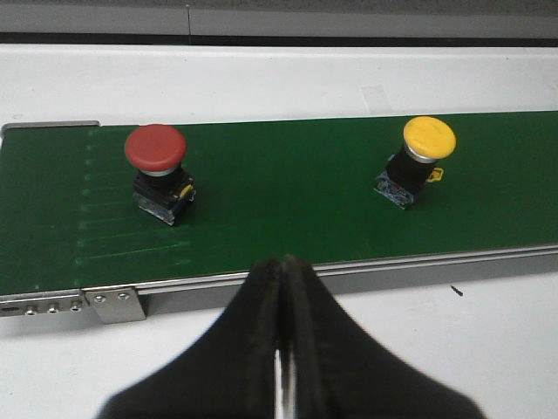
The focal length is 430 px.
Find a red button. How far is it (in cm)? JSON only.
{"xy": [155, 147], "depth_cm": 28.5}
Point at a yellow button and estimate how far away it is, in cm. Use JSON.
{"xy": [429, 135], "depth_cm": 31.2}
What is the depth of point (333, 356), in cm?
6.6
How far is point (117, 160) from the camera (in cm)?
35.8
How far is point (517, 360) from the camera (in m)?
0.38
